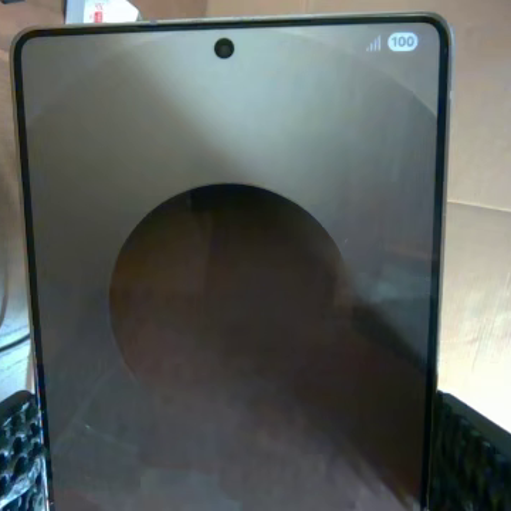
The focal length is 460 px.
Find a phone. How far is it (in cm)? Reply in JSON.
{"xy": [233, 139], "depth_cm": 8.4}
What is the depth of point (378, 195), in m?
0.085
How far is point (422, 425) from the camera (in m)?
0.090
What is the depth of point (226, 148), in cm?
8.4
